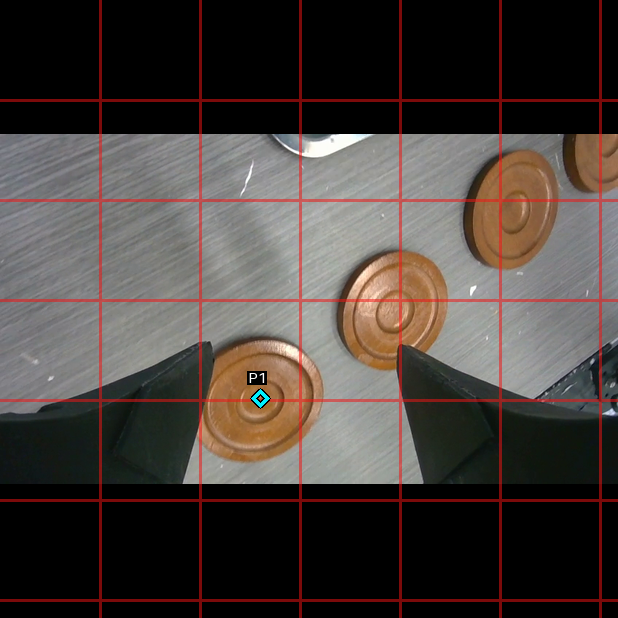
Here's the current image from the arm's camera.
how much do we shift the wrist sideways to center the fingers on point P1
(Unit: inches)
Left 1.5 in.

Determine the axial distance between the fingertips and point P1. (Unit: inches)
1.2 in.

